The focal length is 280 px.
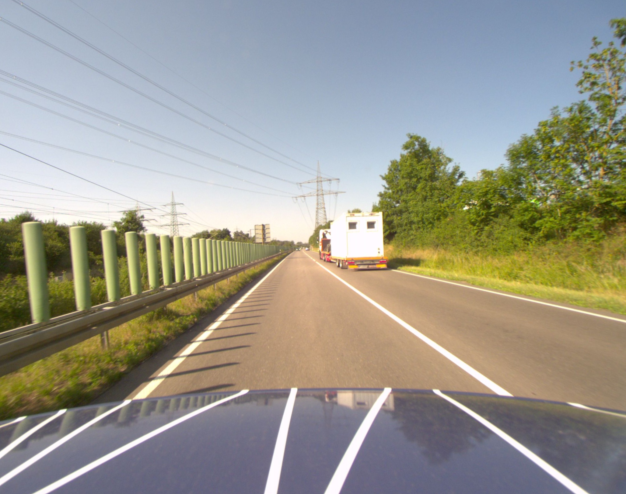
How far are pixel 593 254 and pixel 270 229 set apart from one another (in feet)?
109

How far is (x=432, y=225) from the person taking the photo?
22.7 m

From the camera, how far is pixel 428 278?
1340 centimetres

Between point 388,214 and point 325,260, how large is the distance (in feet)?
50.2

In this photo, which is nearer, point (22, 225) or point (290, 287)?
point (290, 287)

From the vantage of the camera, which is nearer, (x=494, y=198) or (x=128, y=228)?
(x=494, y=198)

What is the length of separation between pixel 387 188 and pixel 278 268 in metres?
15.7

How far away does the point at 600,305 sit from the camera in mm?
6927

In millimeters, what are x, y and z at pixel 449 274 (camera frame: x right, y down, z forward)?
(7129, 1449, 15203)

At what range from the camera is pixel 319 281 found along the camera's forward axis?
13.3m

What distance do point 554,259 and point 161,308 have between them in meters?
13.9

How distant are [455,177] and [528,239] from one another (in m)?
11.6

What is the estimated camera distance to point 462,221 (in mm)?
19118

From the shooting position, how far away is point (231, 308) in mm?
7776

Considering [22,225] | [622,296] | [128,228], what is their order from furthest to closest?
[128,228], [22,225], [622,296]

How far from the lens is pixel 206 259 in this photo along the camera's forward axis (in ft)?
29.9

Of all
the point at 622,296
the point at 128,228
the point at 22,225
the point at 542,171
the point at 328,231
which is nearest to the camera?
the point at 622,296

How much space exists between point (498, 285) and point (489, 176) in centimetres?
871

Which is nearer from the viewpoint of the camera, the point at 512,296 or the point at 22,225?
the point at 512,296

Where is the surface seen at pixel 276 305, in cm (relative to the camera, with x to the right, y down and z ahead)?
(-111, 173, 805)

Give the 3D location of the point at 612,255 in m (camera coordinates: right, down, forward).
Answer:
(10.16, 0.31, 10.23)

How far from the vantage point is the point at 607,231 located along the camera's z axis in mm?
12419

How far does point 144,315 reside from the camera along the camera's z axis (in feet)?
16.0
